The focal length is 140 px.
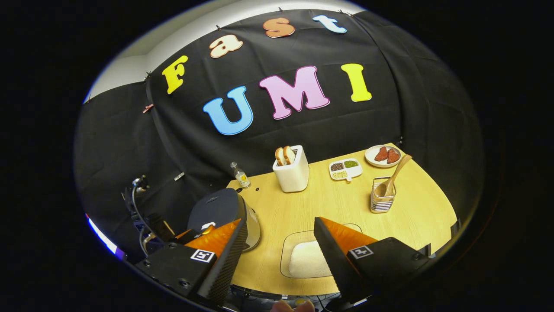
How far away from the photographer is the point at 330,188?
0.585 m

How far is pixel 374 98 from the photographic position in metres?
0.678

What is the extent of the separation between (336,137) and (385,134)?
1.379 feet

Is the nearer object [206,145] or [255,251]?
[255,251]

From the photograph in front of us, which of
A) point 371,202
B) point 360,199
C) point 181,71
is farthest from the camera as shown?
point 181,71

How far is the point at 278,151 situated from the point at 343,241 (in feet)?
1.906

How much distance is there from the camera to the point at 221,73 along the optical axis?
0.674 metres

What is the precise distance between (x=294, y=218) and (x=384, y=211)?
1.140 ft

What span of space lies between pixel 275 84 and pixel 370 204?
83.9 cm

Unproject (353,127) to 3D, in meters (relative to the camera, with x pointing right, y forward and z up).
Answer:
(0.501, 0.804, 0.238)

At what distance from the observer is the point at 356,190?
0.502 m

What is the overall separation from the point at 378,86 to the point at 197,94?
1.245m

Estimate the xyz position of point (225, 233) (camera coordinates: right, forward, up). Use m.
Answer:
(-0.050, 0.107, -0.079)

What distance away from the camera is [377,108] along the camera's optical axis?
2.327 ft

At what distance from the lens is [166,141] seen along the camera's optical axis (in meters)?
0.798

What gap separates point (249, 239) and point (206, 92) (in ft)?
3.134

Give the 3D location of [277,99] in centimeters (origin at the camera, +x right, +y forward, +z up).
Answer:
(-0.4, 76.4, 40.6)

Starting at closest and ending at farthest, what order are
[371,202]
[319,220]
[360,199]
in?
[319,220] → [371,202] → [360,199]

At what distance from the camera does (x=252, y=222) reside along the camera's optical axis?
16.44 inches

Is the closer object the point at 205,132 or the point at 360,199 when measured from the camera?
the point at 360,199

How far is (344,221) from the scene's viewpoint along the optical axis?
39.9 cm

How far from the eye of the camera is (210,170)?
0.977m
